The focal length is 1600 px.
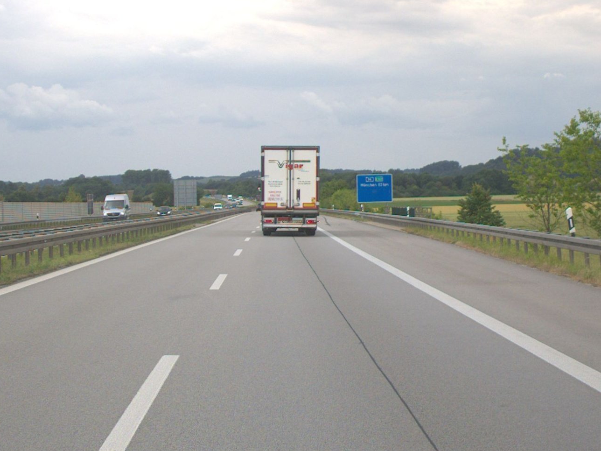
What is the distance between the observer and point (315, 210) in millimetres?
70009

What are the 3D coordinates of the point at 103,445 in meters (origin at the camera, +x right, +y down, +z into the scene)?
(-1.24, 1.37, 10.03)

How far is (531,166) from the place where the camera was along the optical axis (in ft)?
242

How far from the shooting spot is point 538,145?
75.5 metres

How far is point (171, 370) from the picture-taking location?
1421cm

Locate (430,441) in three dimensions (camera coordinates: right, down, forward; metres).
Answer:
(0.83, 1.36, 10.17)

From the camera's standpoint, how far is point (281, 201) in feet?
230

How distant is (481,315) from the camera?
21327mm

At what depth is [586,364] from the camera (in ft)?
49.4

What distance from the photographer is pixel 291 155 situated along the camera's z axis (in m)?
69.9

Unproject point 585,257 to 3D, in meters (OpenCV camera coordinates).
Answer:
(6.65, 0.74, 37.49)

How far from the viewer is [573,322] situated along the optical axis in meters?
20.1
